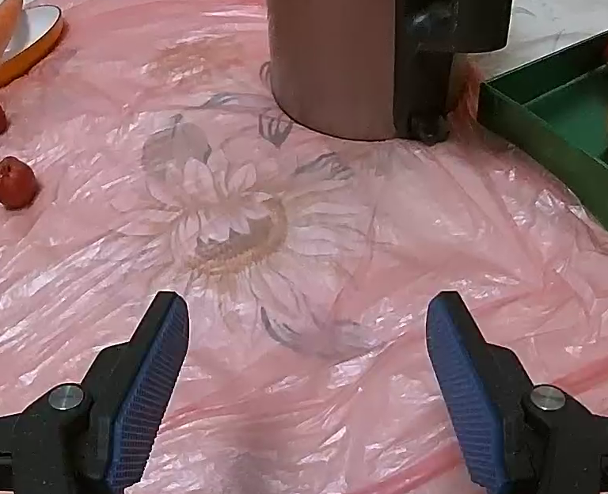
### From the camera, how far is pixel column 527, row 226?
Its depth is about 21.8 centimeters.

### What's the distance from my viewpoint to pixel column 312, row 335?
Depth: 19.9 centimeters.

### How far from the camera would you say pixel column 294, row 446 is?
16.3 centimeters or so.

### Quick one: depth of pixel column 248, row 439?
I'd estimate 16.6 centimeters.

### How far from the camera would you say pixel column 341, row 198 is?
Depth: 25.3 centimeters.

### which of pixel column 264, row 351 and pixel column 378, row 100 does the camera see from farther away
It would be pixel column 378, row 100.

